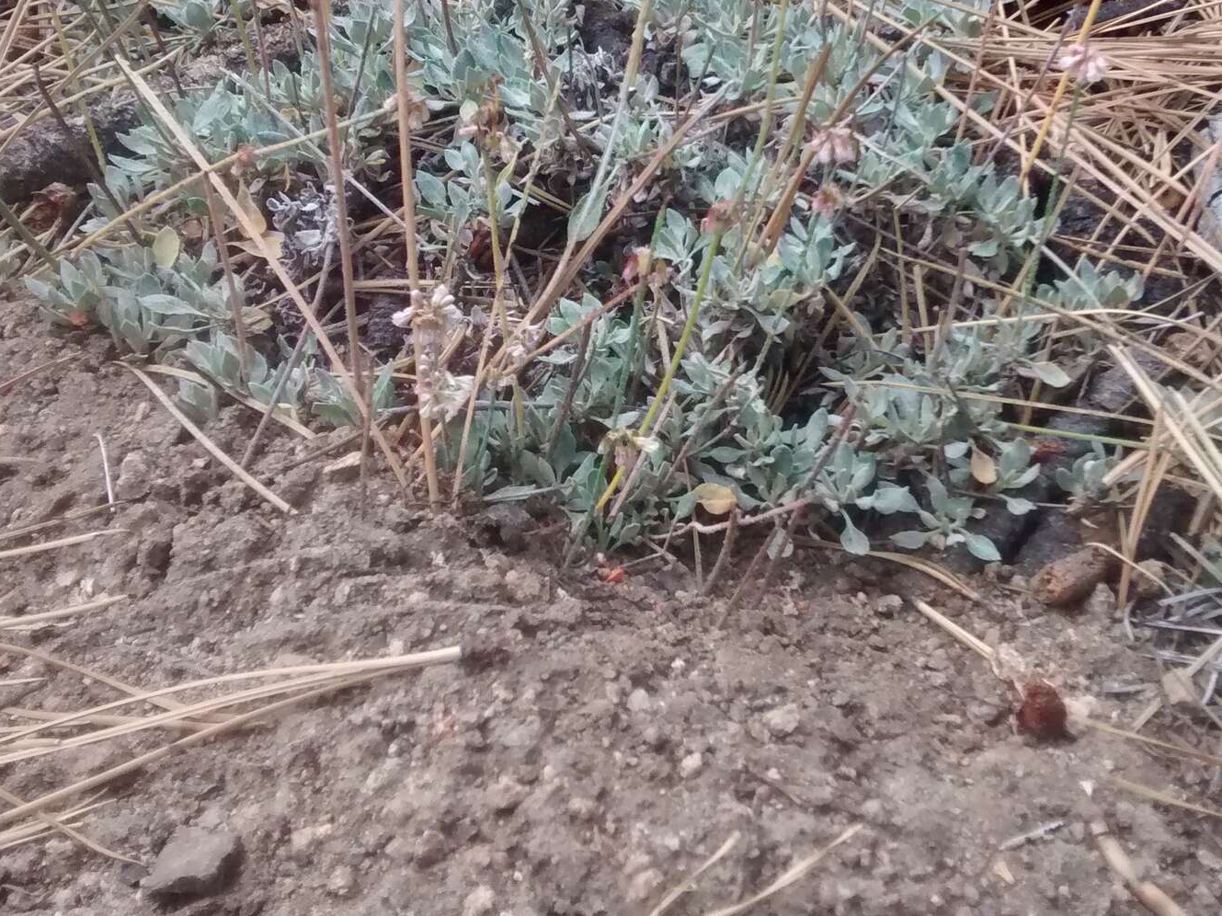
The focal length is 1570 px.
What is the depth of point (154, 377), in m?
0.428
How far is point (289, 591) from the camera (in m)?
0.370
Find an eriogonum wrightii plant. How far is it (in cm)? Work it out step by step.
Location: (666, 280)
Endpoints: (116, 167), (1111, 303)
Size in pixels = sqrt((1111 - 116)^2 + (303 - 167)^2) = 1004 px
True size ≈ 28.5 cm
Depth = focal length * true size / size in pixels = 1570 * 28.5 / 1004 = 44.6 cm
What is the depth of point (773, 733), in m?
0.355
